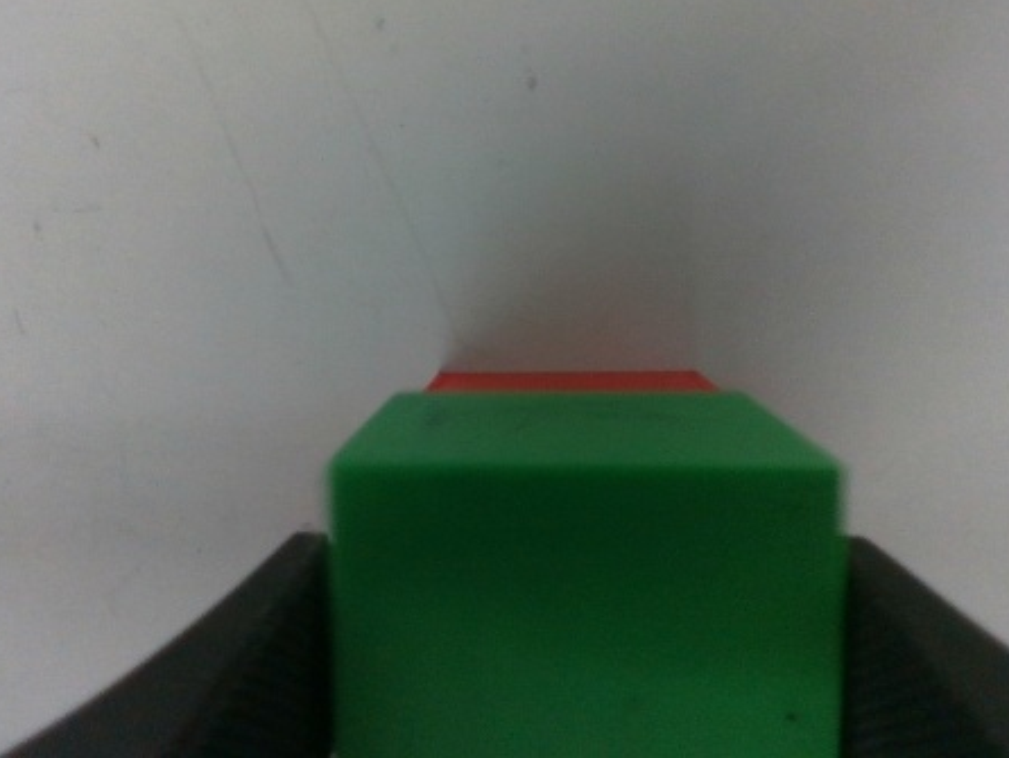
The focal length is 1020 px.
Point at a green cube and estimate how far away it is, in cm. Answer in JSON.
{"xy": [591, 544], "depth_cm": 10.2}
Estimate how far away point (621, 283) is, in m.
0.187
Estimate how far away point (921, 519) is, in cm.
19.0
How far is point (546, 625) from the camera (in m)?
0.103
